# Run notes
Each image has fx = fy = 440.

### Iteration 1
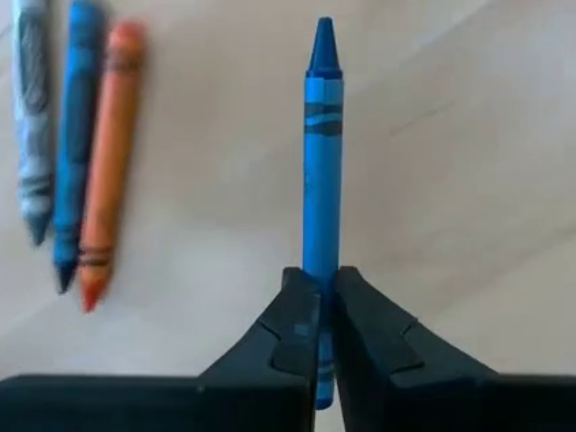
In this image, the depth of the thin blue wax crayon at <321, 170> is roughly 3.7 in.
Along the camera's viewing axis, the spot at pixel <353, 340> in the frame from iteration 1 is 2.9 in out.
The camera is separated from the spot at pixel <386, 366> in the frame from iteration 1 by 2.4 in.

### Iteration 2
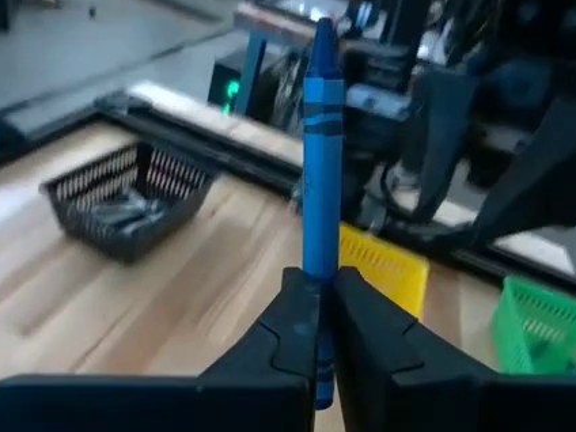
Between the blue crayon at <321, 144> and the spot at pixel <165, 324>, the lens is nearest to the blue crayon at <321, 144>.

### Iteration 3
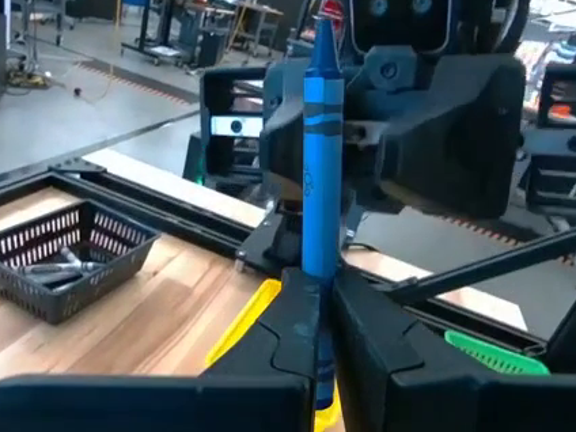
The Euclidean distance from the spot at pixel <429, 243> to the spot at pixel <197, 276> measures 106.8 in.
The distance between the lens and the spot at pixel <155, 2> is 215.6 in.

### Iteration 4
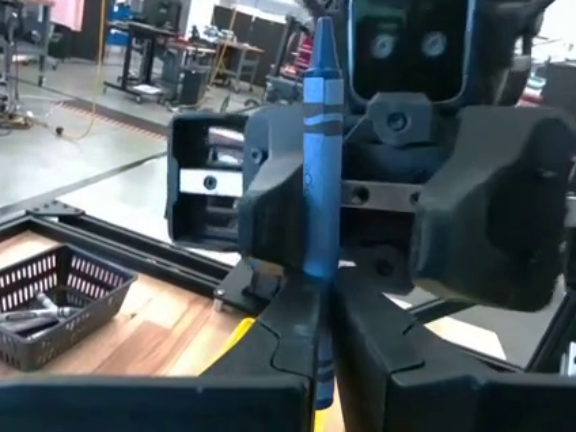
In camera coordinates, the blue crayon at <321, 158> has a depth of 3.8 in.
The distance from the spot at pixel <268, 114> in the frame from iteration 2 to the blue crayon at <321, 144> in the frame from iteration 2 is 83.6 in.
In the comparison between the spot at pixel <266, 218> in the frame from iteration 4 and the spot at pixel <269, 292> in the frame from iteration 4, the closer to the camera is the spot at pixel <266, 218> in the frame from iteration 4.
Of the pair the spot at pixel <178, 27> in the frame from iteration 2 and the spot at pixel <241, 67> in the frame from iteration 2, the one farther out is the spot at pixel <178, 27> in the frame from iteration 2.
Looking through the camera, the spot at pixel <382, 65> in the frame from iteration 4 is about 6.5 in away.
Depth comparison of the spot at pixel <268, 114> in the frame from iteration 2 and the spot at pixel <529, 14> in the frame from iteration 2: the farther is the spot at pixel <268, 114> in the frame from iteration 2.
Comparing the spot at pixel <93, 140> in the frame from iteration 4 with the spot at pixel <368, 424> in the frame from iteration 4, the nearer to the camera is the spot at pixel <368, 424> in the frame from iteration 4.
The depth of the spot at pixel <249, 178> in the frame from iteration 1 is 5.3 in.
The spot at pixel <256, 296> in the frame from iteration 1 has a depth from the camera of 5.6 in.
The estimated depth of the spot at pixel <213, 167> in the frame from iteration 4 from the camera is 7.2 in.
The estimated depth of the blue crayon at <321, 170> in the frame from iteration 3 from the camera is 3.7 in.
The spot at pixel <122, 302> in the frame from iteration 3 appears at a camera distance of 18.5 in.
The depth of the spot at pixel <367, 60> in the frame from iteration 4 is 6.6 in.
